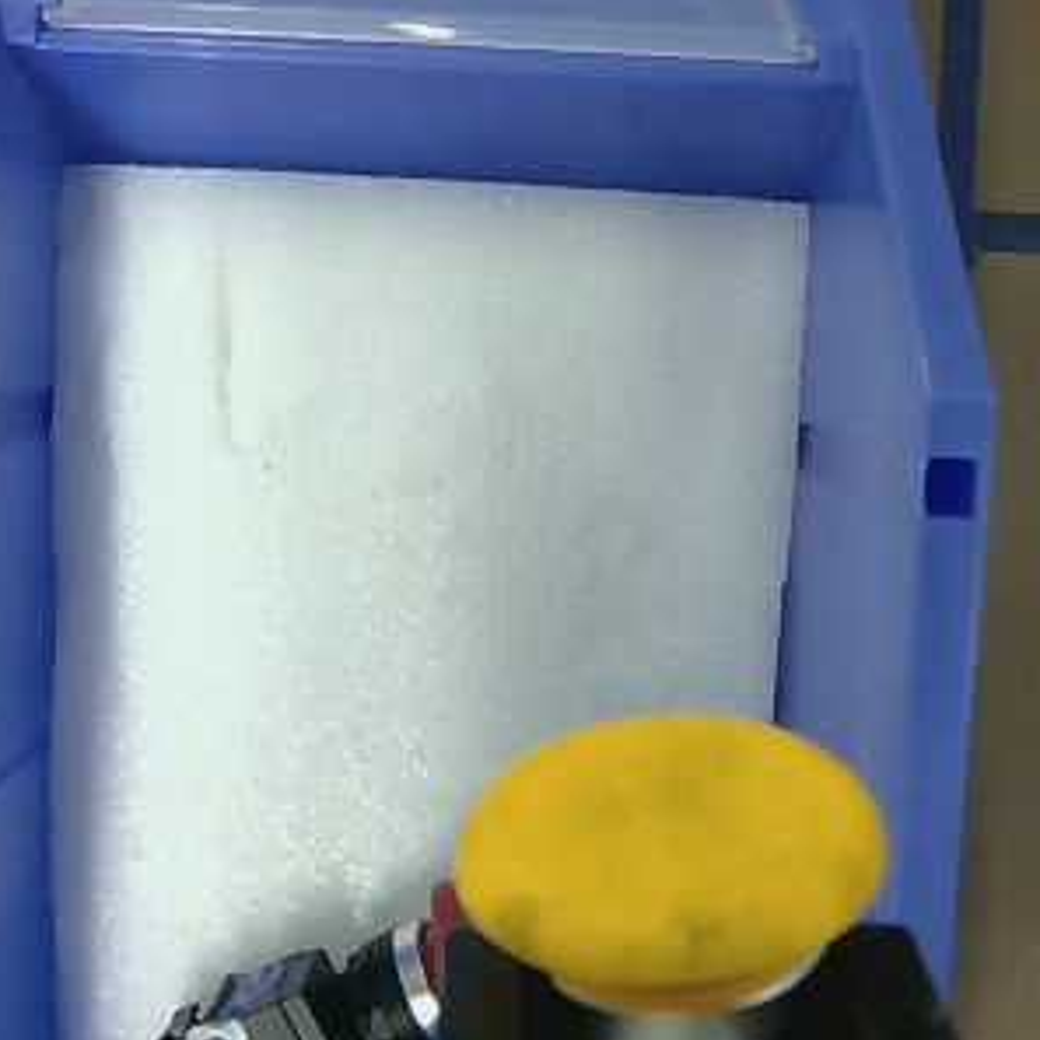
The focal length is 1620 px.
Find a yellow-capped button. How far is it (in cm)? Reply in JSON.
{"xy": [667, 863], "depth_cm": 15.4}
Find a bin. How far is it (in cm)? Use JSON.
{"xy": [85, 40], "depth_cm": 33.6}
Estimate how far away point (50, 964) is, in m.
0.383
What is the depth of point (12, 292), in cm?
34.9
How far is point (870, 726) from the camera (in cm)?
29.3
